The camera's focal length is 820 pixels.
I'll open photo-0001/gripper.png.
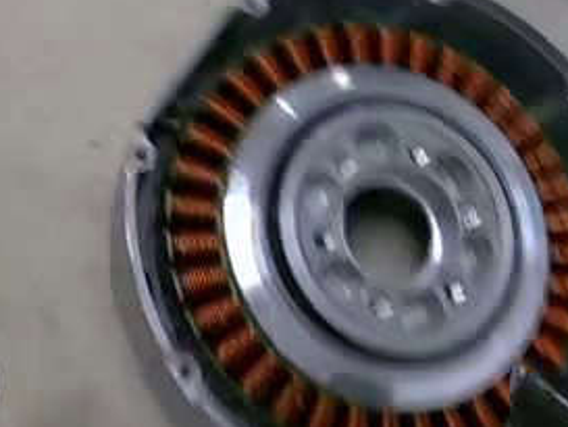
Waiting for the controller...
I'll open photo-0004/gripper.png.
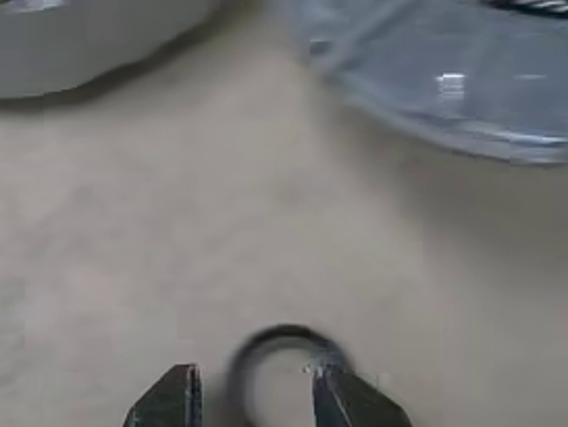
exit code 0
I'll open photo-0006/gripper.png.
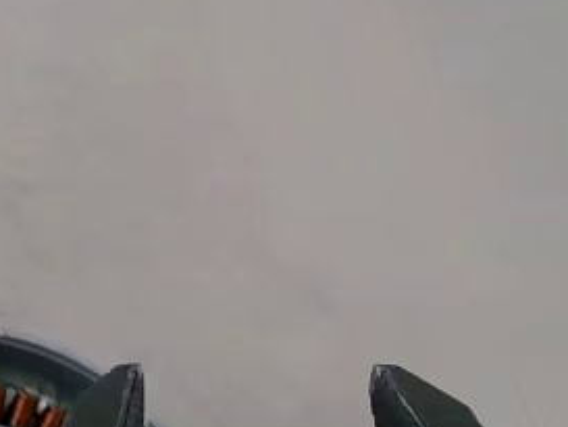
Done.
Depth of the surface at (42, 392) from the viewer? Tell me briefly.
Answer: About 5.8 inches.
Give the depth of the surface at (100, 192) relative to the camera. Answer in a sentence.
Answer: The depth is 7.6 inches.
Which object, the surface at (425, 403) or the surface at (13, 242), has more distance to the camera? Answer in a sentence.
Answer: The surface at (13, 242) is the more distant one.
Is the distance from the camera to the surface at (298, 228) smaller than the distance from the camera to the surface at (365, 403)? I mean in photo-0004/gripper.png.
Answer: No
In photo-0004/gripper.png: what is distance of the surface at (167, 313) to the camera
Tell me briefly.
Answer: 4.5 inches or so.
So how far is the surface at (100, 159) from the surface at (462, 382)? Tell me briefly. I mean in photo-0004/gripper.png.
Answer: Around 2.4 inches.
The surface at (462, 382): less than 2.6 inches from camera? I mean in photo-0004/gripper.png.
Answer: No
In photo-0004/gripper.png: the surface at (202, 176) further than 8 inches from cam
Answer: No
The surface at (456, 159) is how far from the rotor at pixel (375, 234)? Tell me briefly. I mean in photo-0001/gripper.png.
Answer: 0.7 inches or so.
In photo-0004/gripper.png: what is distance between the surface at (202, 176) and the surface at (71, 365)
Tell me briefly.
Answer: Estimated: 1.4 inches.
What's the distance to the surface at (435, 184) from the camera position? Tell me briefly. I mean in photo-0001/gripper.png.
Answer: Estimated at 5.7 inches.
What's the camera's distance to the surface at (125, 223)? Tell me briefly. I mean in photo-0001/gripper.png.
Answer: Approximately 5.1 inches.
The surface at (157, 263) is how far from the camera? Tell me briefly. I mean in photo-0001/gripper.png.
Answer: Approximately 5.0 inches.
